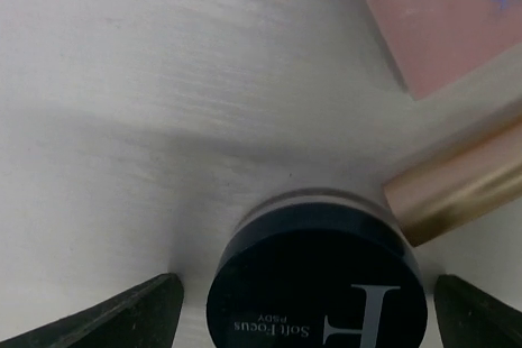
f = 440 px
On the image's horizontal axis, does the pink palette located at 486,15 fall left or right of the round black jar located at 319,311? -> right
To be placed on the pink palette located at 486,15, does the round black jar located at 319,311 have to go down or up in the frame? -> up
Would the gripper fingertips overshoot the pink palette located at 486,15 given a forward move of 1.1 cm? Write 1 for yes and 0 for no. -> 0
